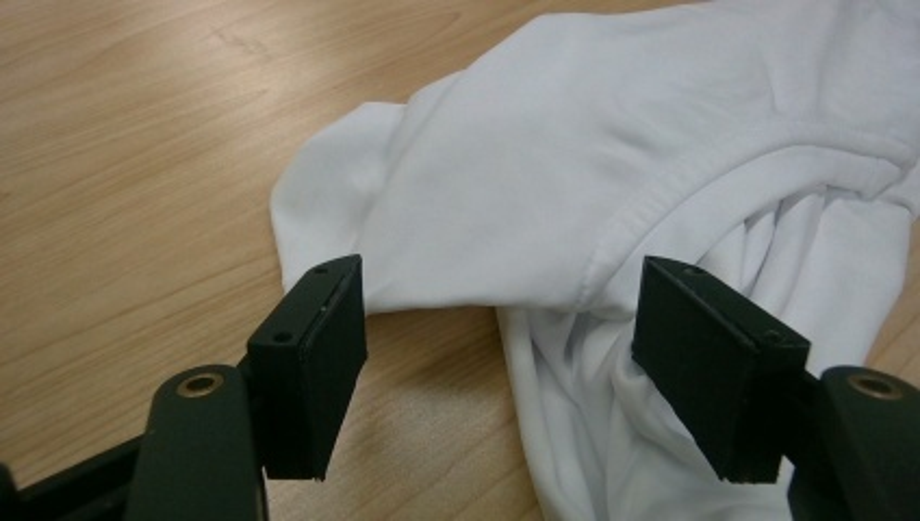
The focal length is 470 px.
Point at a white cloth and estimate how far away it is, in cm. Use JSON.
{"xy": [695, 133], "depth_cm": 13.6}
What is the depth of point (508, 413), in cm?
12.5
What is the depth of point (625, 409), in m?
0.10
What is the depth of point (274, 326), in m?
0.07
